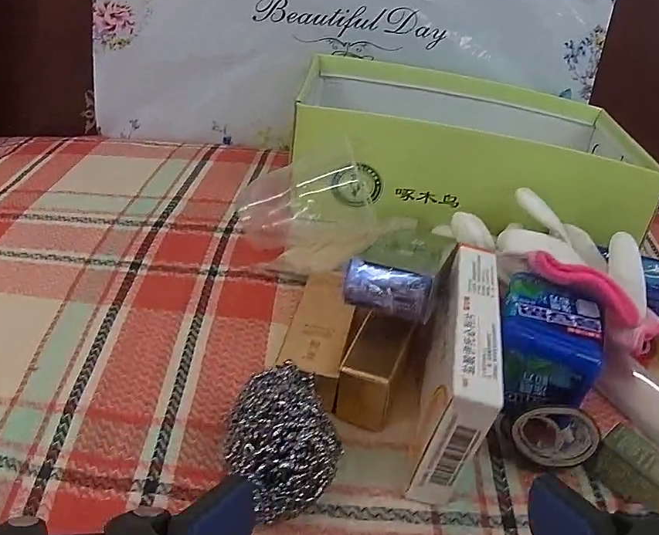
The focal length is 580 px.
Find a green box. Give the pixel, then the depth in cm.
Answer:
(474, 160), 38.3 cm

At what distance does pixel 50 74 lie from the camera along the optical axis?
515mm

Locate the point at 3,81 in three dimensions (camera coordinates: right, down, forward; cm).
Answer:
(-34.6, -20.6, 51.6)

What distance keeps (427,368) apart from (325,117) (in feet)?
0.623

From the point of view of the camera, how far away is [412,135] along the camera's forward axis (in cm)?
37.7

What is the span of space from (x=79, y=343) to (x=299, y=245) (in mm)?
154

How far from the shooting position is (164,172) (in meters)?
0.467

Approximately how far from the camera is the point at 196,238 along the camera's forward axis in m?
0.384

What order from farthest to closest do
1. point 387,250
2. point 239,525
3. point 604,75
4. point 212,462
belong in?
point 604,75 > point 387,250 > point 212,462 > point 239,525

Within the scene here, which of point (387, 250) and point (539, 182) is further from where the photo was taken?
point (539, 182)

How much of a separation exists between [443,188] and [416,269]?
15.7 centimetres

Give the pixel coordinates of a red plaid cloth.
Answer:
(34,323)

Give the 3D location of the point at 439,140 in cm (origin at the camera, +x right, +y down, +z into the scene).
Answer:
(7.3, -8.7, 37.7)

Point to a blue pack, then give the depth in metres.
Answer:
(548, 353), 0.251 metres

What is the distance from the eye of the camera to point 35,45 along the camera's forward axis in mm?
497

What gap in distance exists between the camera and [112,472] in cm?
22.4

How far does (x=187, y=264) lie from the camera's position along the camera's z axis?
36.0cm

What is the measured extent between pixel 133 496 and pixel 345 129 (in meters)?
0.264

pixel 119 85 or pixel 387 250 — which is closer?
pixel 387 250

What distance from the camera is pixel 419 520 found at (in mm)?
219

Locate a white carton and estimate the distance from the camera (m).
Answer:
(463,363), 0.209 m

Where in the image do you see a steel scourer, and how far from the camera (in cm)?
[281,440], 21.1 cm
